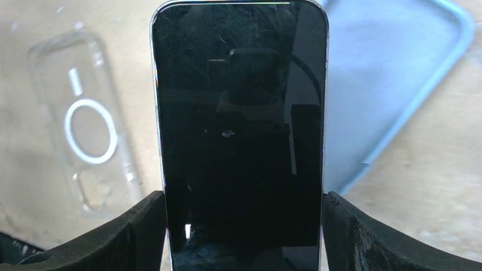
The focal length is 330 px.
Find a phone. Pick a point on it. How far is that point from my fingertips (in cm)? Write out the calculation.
Where the fingertips would meet: at (245, 198), depth ≈ 15.0 cm
Phone: at (239, 48), depth ≈ 12.7 cm
Ahead = object depth - fingertip depth = 12.7 - 15.0 = -2.3 cm
Right of the fingertips ≈ -0.2 cm
Down from the fingertips ≈ -6.1 cm
Distance = √(ahead² + right² + down²) = √((-2.3)² + (-0.2)² + (-6.1)²) = 6.5 cm
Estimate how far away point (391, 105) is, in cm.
18.5
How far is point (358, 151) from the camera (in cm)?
19.9
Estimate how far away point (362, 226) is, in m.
0.099
